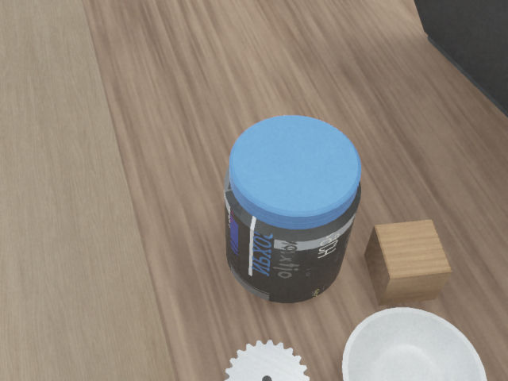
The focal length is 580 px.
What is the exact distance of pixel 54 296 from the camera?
1.028 meters

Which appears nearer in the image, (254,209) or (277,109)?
(254,209)

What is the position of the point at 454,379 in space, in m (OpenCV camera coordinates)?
(0.111, 0.105, 0.323)

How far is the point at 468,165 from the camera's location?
426mm

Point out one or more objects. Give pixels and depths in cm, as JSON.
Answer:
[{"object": "jar", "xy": [290, 206], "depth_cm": 28.3}]

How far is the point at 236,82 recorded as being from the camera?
0.475 metres

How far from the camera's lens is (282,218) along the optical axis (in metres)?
0.285

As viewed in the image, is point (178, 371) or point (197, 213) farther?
point (197, 213)

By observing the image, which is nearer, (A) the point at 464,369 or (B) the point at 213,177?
(A) the point at 464,369

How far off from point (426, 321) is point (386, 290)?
0.027 meters

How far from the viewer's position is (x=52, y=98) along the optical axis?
1.328 metres

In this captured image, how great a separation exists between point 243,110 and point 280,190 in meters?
0.179

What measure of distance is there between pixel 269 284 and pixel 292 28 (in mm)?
273

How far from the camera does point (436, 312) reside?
355 mm

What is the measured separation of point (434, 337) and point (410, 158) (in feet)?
0.476

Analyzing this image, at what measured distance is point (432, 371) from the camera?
32.8 centimetres

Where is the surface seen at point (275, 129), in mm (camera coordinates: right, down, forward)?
(12, -33, 314)

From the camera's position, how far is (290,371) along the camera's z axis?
0.316 m
